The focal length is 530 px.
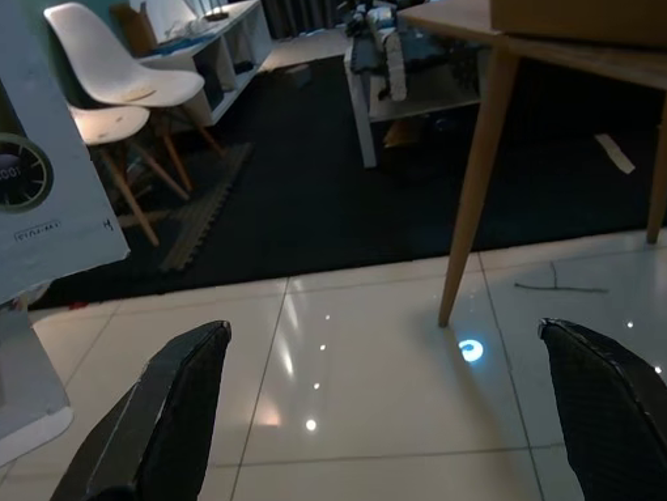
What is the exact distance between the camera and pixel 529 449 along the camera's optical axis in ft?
2.917

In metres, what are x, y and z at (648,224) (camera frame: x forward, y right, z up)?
(1.224, 0.727, 0.061)

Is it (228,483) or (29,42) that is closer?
(29,42)

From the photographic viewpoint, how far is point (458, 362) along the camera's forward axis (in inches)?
42.45

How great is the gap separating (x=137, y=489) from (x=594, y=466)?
0.072 m

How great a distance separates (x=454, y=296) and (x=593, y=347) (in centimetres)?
104.5

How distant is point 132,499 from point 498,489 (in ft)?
2.934

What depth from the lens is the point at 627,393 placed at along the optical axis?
78 mm

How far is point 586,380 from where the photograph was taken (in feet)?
0.293

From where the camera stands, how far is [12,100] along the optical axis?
29.8 centimetres

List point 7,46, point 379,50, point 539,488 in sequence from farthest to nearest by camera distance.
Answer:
point 379,50, point 539,488, point 7,46

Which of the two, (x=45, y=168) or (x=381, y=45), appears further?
(x=381, y=45)

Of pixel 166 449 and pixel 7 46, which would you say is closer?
pixel 166 449

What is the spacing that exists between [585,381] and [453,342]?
1075mm

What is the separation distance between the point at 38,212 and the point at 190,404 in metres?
0.281

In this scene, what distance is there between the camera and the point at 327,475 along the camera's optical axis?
92.5 centimetres

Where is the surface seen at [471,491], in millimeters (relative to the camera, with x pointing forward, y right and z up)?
(848, 221, -385)

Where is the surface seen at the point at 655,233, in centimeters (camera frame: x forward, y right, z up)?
(122.4, 74.5, 4.0)

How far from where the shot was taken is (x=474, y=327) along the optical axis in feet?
3.775

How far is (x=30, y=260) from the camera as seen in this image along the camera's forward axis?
1.009 feet

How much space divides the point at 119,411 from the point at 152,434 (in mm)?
13

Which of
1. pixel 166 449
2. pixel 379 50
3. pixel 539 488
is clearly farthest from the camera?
pixel 379 50

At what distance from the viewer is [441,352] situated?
3.649 ft
